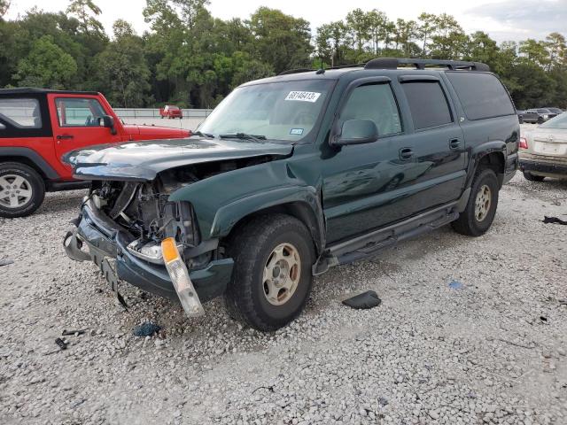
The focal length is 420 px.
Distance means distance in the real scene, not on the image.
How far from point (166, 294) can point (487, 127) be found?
170 inches

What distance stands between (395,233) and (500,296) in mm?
1069

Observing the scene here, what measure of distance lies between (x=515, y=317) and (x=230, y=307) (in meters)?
2.30

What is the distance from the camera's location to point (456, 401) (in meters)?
2.48

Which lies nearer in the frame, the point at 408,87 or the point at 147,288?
the point at 147,288

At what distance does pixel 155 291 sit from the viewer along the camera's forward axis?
8.82 feet

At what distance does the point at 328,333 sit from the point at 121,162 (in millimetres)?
1933

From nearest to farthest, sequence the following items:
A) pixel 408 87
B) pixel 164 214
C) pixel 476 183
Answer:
pixel 164 214 → pixel 408 87 → pixel 476 183

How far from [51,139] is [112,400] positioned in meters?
5.62

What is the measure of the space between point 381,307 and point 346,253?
54 cm

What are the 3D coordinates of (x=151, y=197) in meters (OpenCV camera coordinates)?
(-0.92, -0.10, 2.96)

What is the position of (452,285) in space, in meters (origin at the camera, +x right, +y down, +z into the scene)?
(1.61, 0.70, 4.04)

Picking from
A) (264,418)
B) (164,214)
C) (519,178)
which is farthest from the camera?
(519,178)

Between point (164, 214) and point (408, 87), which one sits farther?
point (408, 87)

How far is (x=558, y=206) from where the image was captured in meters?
7.08

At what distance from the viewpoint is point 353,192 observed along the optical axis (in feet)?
11.7

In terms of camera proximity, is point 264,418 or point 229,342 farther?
point 229,342

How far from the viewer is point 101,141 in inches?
293

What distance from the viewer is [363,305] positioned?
362cm

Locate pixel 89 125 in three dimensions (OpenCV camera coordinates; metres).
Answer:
(-3.35, -1.51, 7.34)

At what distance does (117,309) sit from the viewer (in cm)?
359

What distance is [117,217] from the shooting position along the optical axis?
3.39 m

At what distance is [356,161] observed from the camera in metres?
3.54
